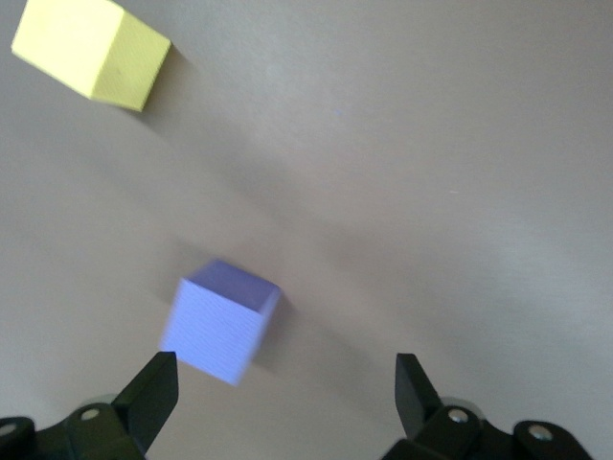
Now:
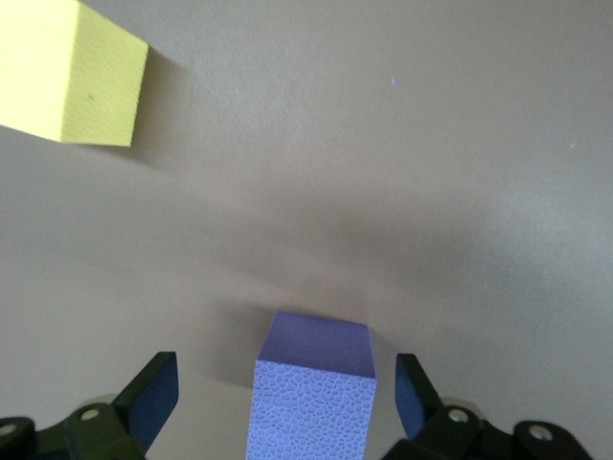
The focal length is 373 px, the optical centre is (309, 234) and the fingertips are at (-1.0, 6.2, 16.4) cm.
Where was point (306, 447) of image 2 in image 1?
[203, 350]
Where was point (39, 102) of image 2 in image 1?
[83, 69]
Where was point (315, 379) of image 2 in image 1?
[221, 305]
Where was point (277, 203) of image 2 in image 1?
[234, 178]
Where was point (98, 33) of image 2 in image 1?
[133, 31]
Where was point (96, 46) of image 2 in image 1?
[130, 39]
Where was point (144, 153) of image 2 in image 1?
[149, 118]
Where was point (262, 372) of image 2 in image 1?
[188, 290]
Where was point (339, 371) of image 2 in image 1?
[240, 303]
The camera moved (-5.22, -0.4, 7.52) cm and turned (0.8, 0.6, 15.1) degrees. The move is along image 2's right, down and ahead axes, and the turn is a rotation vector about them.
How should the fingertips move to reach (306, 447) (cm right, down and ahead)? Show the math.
Match in image 1: (203, 350)
Lens distortion: small
With the camera's turn undone = (203, 350) rotated by (-0.8, -0.6, -15.1) degrees = (233, 380)
Parallax in x = 233 - 306 = -73 px
Pixels from centre = 233 - 309 = -76 px
Depth = (focal length * move right - pixels from centre * move ahead) / parallax = (373 * (-5.22) - (-76) * 7.52) / (-73) = (-1947.06 - (-571.52)) / (-73) = -1375.54 / (-73) = 18.8 cm
Right of the camera = (x - centre x) * depth / focal length = (306 - 309) * 18.8 / 373 = -0.2 cm
Down from the camera = (y - centre y) * depth / focal length = (447 - 234) * 18.8 / 373 = 10.7 cm
From the fingertips = (right, down, depth) - fingertips = (-0.2, 10.7, 18.8) - (-1.0, 6.2, 16.4) = (0.8, 4.5, 2.4) cm
Between the fingers? no
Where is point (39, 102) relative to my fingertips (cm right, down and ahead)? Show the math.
Match in image 1: (83, 69)
Lens distortion: small
With the camera's turn undone = (83, 69) rotated by (-0.8, -0.6, -15.1) degrees = (44, 139)
Parallax in y = 139 - 102 = 37 px
Pixels from centre = 139 - 234 = -95 px
Depth = (focal length * move down - pixels from centre * move ahead) / parallax = (373 * (-0.4) - (-95) * 7.52) / 37 = (-149.2 - (-714.4)) / 37 = 565.2 / 37 = 15.3 cm
Right of the camera: about -11.2 cm
Down from the camera: about -5.5 cm
From the fingertips = (right, down, depth) - fingertips = (-11.2, -5.5, 15.3) - (-1.0, 6.2, 16.4) = (-10.2, -11.7, -1.1) cm
Between the fingers? no
